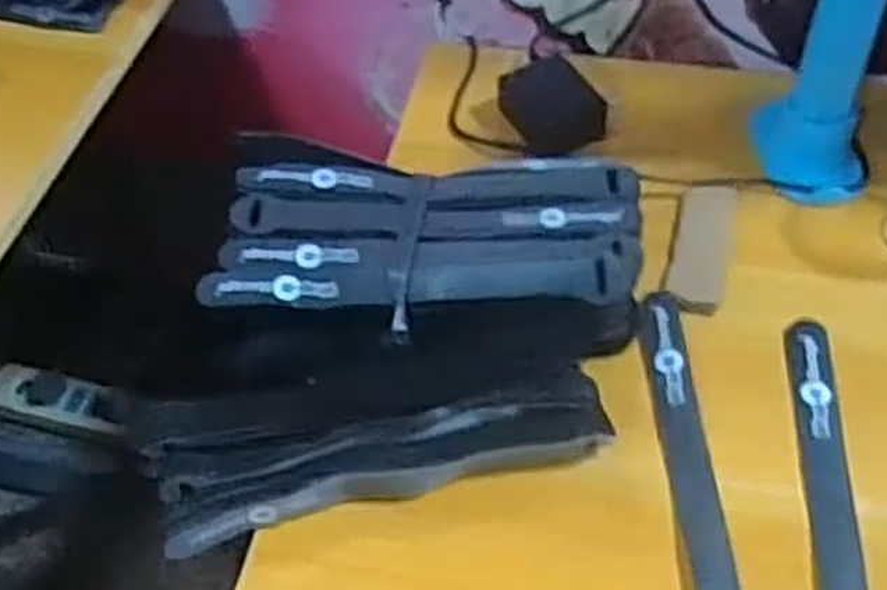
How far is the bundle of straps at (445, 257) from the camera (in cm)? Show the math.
Edge pixels: (230, 226), (641, 262)
True span ≈ 21.0 cm
Span in the image = sqrt((641 - 230)^2 + (262 - 226)^2) = 413 px
Focal length ≈ 1050 px
Depth = focal length * true span / span in the image = 1050 * 21.0 / 413 = 53.4 cm
